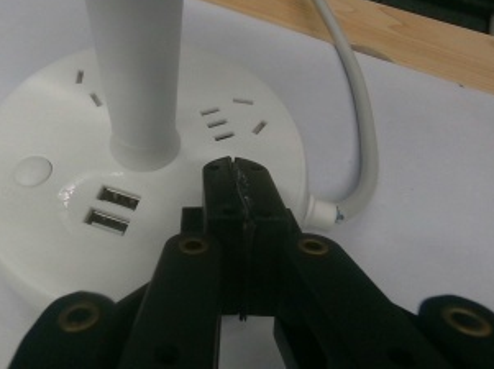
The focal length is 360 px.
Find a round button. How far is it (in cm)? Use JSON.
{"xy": [32, 173], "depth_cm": 11.7}
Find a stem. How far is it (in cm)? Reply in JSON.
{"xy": [137, 66], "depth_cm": 8.6}
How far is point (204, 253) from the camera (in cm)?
7.0
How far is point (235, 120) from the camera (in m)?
0.134
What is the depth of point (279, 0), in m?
0.272
